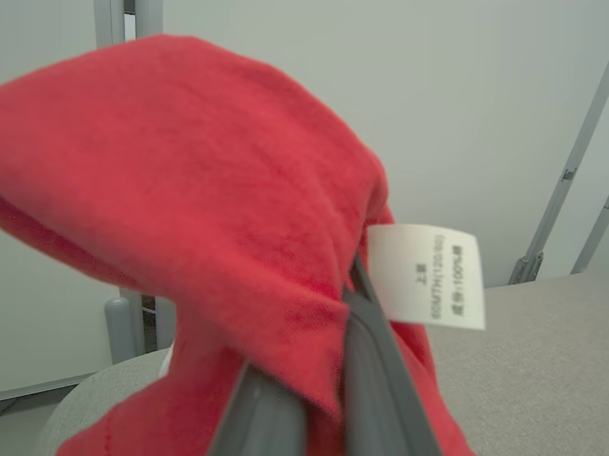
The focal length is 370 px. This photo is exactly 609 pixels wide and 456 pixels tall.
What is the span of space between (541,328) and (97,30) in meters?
0.725

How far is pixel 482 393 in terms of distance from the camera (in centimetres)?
38.7

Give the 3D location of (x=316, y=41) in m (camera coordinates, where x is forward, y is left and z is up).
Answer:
(0.560, -0.018, 0.288)

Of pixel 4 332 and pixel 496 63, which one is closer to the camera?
pixel 4 332

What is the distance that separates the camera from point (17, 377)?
0.636m

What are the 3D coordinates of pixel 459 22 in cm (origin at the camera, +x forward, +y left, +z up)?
(62.7, -27.3, 36.7)

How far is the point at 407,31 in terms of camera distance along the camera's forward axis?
0.603 metres

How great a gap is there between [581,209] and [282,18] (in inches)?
35.16

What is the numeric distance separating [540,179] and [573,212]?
5.51 inches

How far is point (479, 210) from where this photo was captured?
0.886 m

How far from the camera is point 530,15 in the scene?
672 mm

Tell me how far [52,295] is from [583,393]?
751 mm

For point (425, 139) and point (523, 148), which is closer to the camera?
point (425, 139)

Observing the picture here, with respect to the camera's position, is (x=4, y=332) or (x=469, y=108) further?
(x=469, y=108)

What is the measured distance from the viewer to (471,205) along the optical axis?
0.867 meters

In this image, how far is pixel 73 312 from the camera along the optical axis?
624mm

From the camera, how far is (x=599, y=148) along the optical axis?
85.5 centimetres
